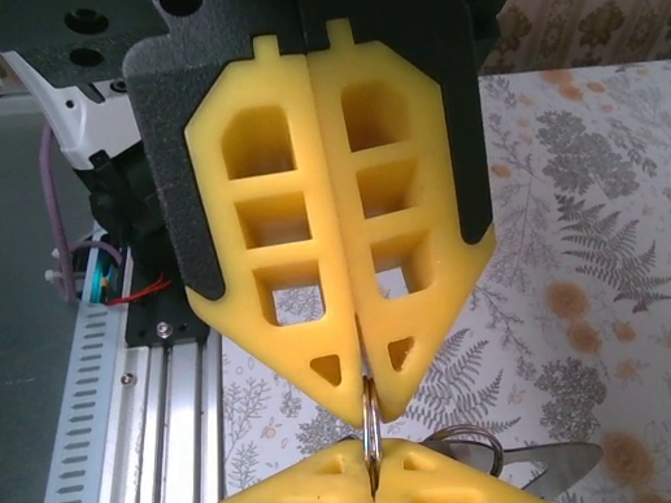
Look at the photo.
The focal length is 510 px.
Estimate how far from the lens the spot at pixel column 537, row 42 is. Roughly 28.9 inches from the viewpoint.
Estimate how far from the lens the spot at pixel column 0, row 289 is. Roughly 19.5 inches from the viewpoint.
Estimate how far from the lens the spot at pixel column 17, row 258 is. Roughly 20.4 inches from the viewpoint.
